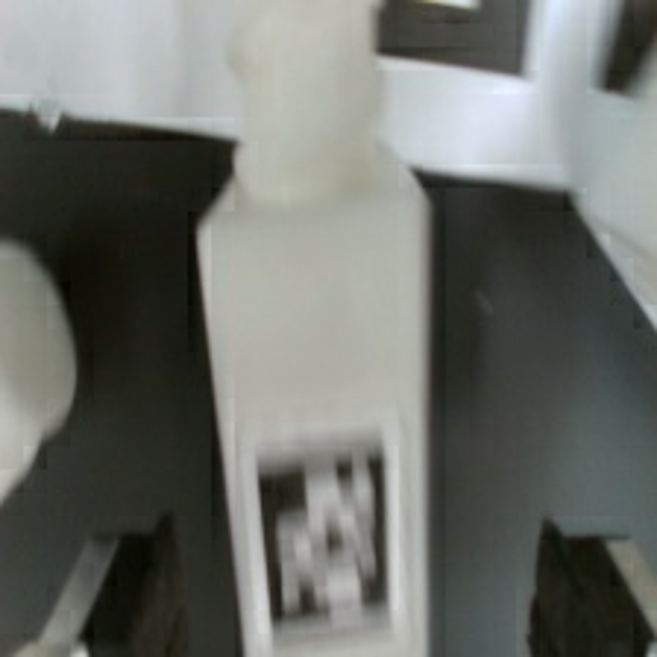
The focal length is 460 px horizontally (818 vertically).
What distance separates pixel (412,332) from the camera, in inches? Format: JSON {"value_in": 2.8}
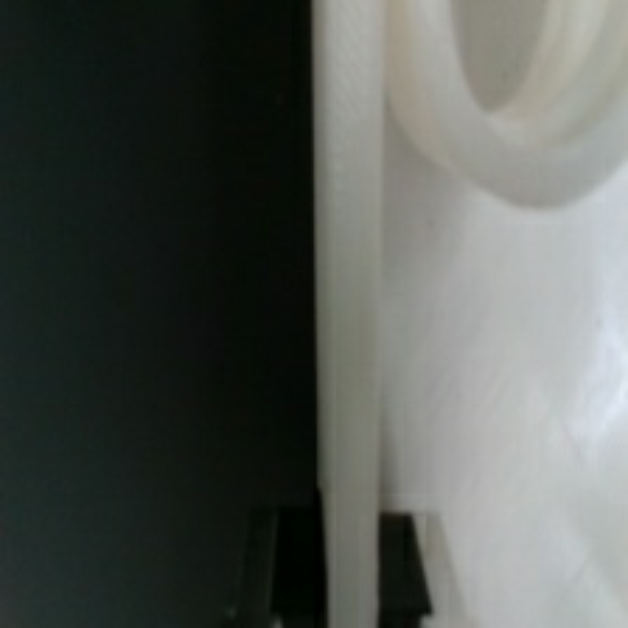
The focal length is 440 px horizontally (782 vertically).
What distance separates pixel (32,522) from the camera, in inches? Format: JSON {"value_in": 4.4}
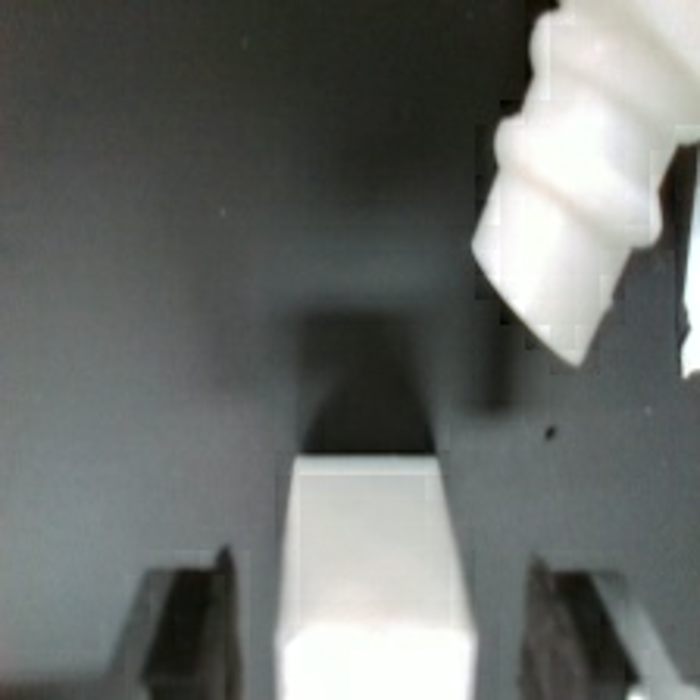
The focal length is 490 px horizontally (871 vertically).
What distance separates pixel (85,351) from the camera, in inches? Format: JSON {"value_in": 4.1}
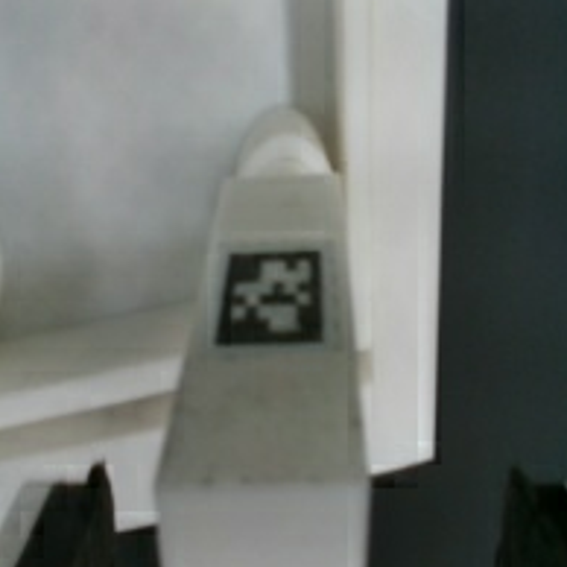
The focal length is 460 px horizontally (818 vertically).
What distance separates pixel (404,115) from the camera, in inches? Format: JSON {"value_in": 5.2}
